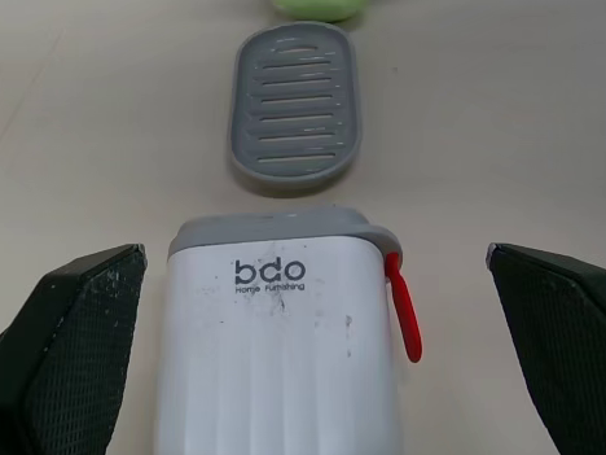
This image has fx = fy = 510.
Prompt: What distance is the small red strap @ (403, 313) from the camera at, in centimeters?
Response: 15.3

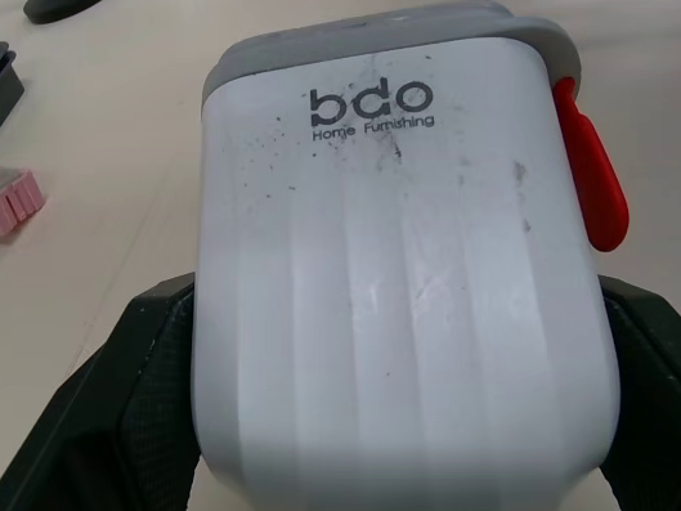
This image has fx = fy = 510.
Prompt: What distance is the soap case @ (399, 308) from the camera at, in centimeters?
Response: 6.7

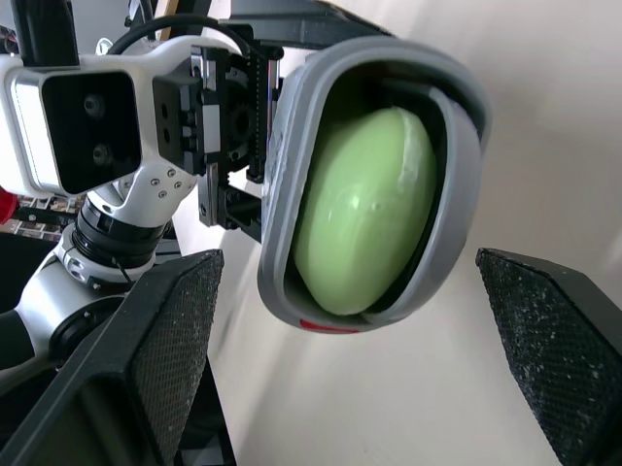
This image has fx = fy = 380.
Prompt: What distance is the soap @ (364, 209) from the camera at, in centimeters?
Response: 7.0

